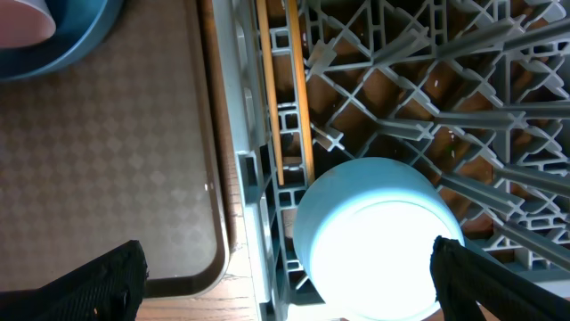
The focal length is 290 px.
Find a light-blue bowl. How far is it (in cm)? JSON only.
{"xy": [84, 17], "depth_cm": 24.4}
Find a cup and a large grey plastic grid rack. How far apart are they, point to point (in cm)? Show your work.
Cup: at (375, 215), depth ≈ 17.2 cm
Large grey plastic grid rack: at (501, 36), depth ≈ 16.5 cm
Offset in the image plane ≈ 12.6 cm
Depth offset = 17.2 − 16.5 = 0.7 cm
Distance = √(offset in the image plane² + depth offset²) = √(12.6² + 0.7²) = 12.6 cm
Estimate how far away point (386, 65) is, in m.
0.232
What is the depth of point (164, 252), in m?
0.280
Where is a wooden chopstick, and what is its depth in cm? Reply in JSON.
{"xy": [278, 138], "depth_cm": 24.0}
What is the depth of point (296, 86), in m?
0.233
